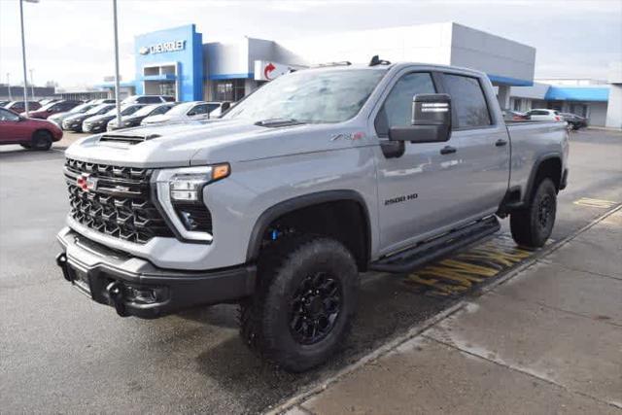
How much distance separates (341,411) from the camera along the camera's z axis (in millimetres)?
3010

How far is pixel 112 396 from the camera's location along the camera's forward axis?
10.6ft

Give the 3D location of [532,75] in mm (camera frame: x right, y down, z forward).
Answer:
(16932, -10122, 42125)

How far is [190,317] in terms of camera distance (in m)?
4.41

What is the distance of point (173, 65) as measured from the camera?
41.6m

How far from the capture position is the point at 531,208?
6.19m

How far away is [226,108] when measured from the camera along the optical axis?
532 centimetres

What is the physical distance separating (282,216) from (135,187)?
0.87 meters

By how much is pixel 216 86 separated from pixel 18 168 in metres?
29.9

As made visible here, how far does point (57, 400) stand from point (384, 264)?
7.40 ft

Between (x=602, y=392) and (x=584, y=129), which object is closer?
(x=602, y=392)

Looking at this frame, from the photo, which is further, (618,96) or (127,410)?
(618,96)

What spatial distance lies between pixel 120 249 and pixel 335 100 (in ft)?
6.20

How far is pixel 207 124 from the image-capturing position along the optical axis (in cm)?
390

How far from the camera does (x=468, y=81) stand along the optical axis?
208 inches

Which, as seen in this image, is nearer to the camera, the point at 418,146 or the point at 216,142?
the point at 216,142

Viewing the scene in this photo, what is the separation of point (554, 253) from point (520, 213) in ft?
2.13

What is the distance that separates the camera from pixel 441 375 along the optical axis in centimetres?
343

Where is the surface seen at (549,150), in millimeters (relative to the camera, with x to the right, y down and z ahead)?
(2741, -659, 6320)

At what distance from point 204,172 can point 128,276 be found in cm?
67

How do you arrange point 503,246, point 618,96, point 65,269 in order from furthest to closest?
point 618,96 > point 503,246 > point 65,269

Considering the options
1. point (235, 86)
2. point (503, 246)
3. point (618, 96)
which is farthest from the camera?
point (618, 96)

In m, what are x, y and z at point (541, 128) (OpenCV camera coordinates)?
(2.60, -0.89, 6.20)
